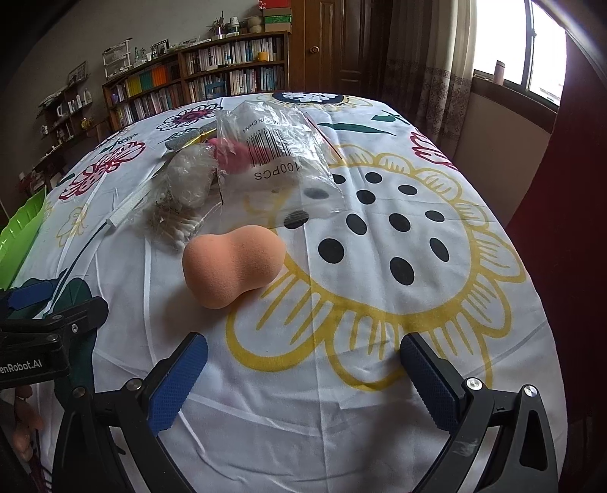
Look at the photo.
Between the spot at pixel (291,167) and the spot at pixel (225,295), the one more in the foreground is the spot at pixel (225,295).
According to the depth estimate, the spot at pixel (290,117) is 164mm from the camera.
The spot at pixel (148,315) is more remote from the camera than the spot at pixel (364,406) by 24mm.
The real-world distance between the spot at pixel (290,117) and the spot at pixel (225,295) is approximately 150mm.
